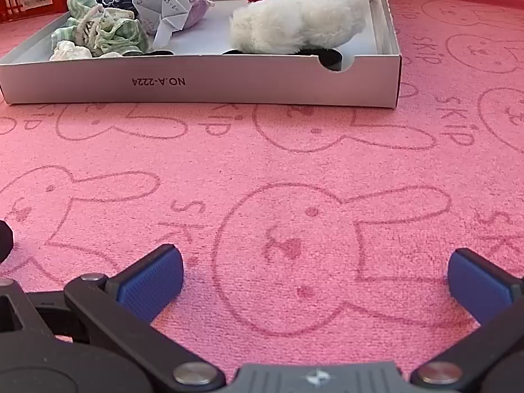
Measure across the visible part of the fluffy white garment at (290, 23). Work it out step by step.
Real size ≈ 9.2 cm
Opposite edges: (230, 32), (365, 13)
Size in the image = √((365 − 230)² + (32 − 13)²) = 136 px
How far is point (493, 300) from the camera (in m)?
0.098
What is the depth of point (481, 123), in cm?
23.7
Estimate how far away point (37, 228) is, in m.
0.166
